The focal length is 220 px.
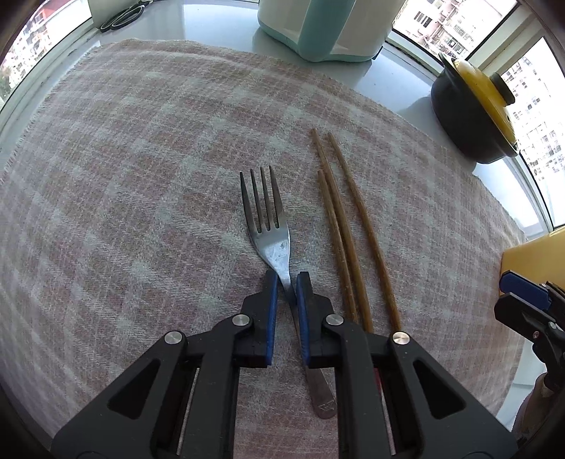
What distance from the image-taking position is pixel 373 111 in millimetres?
183

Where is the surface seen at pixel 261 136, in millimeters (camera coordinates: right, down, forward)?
(-16, -63, 149)

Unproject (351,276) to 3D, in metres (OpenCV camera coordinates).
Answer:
(0.044, 0.035, 0.135)

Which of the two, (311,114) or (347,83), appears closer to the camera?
(311,114)

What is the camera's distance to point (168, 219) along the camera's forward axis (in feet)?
0.40

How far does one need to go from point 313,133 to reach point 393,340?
146 millimetres

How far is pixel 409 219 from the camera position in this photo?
158 mm

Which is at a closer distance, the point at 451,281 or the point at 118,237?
the point at 118,237

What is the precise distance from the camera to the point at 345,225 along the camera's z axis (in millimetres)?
139

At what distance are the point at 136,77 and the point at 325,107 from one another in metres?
0.19

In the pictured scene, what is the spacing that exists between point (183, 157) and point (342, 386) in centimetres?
15.3

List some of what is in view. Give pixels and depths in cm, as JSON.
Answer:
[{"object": "steel fork", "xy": [268, 232], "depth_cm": 13.2}, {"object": "pink checked cloth", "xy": [141, 177], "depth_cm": 12.4}]

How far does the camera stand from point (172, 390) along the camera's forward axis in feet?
0.15

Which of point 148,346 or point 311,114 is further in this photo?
point 311,114

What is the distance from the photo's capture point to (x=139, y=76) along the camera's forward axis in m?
0.14

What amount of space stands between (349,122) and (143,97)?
0.18 metres

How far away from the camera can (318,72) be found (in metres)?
0.18

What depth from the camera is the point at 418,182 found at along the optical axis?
0.17 metres
